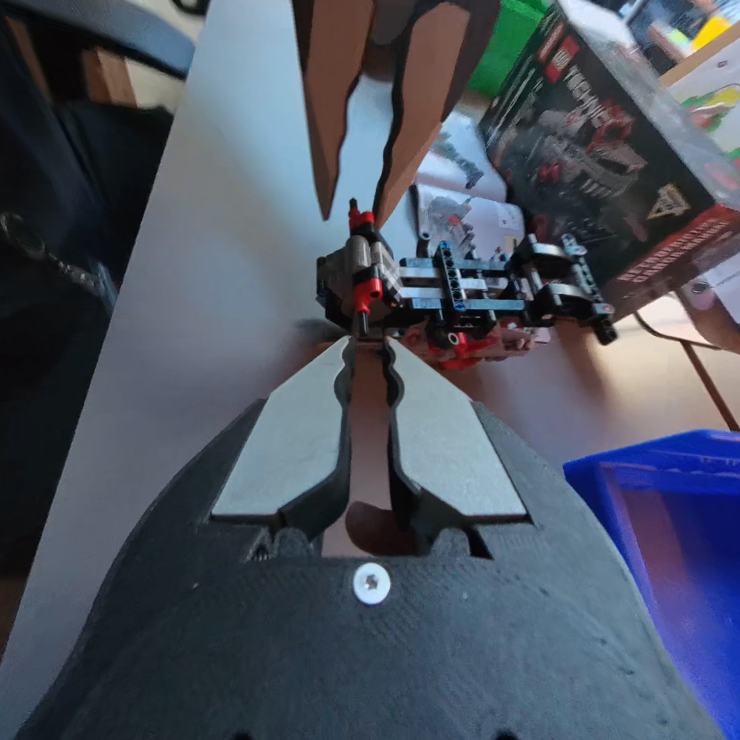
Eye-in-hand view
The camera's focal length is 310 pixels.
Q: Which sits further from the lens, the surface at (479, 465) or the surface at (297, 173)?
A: The surface at (297, 173)
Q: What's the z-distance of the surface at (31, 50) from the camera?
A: 381 mm
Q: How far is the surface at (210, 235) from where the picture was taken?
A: 242 mm
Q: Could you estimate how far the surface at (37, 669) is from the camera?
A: 127 mm
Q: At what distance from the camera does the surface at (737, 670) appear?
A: 219 mm
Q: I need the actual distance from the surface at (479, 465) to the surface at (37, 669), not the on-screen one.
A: 197 mm
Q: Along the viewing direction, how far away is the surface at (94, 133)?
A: 356 mm
